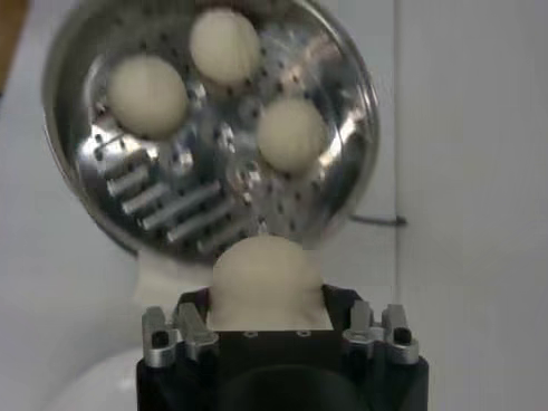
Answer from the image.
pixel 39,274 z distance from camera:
43.8 cm
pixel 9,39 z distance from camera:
120.6 cm
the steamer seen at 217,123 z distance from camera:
39.0 cm
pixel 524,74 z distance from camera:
73.1 cm
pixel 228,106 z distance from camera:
39.8 cm
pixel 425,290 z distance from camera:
56.2 cm
